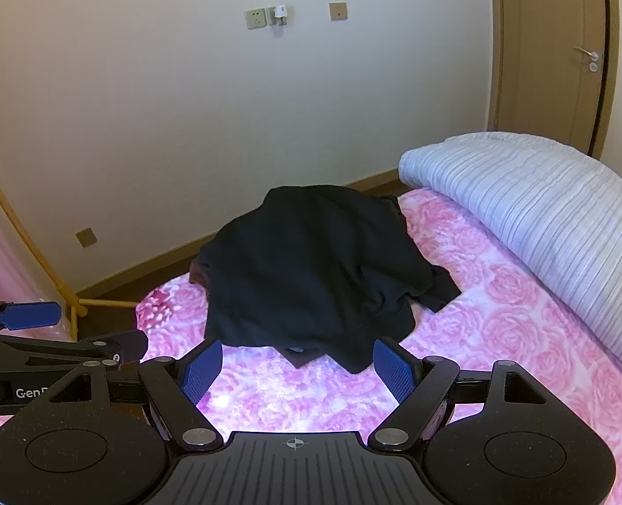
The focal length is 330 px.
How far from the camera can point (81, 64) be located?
2.757 feet

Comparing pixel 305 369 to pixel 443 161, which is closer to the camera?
pixel 305 369

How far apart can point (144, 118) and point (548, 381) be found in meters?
1.455

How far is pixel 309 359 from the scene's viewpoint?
48.7 centimetres

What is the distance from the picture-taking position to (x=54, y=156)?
983 mm

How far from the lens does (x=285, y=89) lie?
1272mm

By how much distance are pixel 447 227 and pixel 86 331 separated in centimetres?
152.6

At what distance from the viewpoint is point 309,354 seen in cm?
49.2

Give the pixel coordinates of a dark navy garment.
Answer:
(313,267)

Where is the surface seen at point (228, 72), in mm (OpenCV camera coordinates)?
(-321, -716, 1135)

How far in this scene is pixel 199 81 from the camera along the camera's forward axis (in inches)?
43.60

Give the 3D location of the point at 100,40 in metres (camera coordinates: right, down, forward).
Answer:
(-0.757, -0.783, 0.823)

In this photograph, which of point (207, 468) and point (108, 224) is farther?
point (108, 224)

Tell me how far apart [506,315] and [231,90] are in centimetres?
122.2

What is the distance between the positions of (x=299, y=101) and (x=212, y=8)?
1.855ft

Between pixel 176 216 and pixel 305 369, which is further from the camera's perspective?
pixel 176 216

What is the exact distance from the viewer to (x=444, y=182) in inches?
28.99

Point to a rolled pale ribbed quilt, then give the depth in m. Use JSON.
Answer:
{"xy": [536, 205], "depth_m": 0.550}

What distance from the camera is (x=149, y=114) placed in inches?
43.06
